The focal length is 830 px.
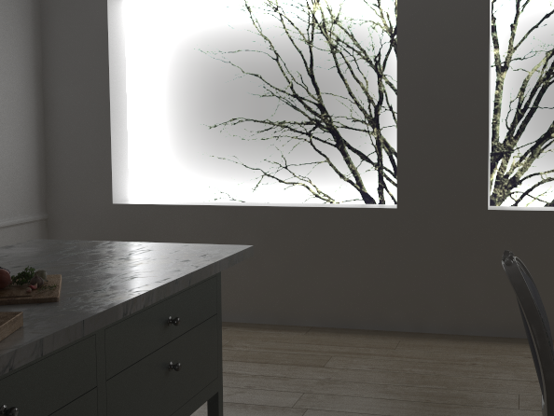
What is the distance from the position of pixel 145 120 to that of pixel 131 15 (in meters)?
0.68

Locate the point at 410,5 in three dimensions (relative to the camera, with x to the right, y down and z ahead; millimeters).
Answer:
(724, -1098, 4442)

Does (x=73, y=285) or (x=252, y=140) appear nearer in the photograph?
(x=73, y=285)

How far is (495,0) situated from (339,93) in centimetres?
105

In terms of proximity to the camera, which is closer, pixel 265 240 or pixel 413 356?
pixel 413 356

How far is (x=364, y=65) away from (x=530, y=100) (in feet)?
3.25

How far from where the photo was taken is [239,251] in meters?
2.78

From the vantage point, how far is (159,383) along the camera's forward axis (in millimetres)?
2399

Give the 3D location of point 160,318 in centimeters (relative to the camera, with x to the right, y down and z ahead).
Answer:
(-33, 32, 240)

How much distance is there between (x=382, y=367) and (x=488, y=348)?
66cm

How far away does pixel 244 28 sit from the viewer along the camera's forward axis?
5.15 metres

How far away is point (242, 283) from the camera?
16.0ft

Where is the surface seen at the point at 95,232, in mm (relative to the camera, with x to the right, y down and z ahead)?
(-1113, 151, 5116)

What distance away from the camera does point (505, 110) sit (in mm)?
4739

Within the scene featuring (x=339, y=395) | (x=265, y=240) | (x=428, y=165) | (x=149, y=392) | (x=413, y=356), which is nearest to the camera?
(x=149, y=392)

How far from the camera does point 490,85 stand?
4.48 metres

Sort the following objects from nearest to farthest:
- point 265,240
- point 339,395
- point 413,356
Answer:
point 339,395
point 413,356
point 265,240

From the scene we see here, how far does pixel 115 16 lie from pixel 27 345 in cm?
376

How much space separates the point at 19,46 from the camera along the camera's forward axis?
4.88 metres

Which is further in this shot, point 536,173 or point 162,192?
point 162,192

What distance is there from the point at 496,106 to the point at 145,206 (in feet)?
7.07

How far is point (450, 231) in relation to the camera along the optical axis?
177 inches

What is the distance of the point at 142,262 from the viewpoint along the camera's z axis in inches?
101
